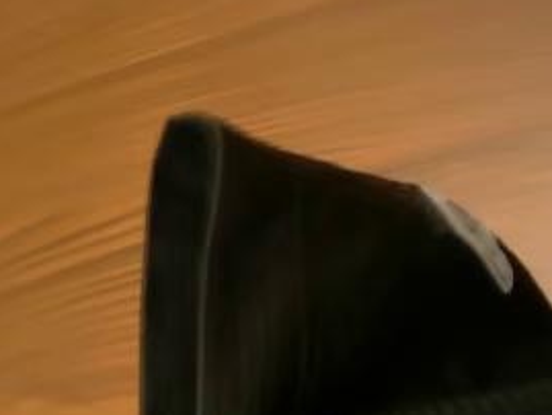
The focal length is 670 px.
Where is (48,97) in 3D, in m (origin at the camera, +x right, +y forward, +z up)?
(-0.160, 0.461, 0.077)

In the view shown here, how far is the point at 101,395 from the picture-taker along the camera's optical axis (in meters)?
0.36

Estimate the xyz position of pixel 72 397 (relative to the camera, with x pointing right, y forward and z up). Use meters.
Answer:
(-0.118, 0.372, -0.110)

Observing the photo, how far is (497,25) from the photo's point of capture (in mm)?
336

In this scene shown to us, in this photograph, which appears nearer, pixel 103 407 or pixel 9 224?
pixel 103 407

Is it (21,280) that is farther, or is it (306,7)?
(21,280)

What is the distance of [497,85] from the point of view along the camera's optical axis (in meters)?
0.33

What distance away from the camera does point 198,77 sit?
407 mm

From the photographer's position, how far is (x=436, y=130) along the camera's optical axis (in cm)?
33.2

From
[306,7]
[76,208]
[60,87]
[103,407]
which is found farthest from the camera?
[60,87]

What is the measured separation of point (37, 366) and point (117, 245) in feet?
0.29

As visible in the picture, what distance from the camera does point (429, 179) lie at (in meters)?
0.33

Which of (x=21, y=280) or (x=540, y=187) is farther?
(x=21, y=280)

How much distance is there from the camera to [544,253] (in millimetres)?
293

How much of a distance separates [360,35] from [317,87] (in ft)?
0.12

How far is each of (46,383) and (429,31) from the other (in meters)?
0.29

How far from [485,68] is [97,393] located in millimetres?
266

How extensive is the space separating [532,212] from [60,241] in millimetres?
273

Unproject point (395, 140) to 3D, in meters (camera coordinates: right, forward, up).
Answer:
(0.058, 0.339, 0.032)

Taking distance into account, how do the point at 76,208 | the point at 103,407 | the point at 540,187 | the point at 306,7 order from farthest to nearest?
the point at 76,208 > the point at 306,7 > the point at 103,407 > the point at 540,187

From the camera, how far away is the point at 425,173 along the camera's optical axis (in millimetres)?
327

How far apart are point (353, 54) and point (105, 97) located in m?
0.17

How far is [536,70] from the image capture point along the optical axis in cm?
32.1
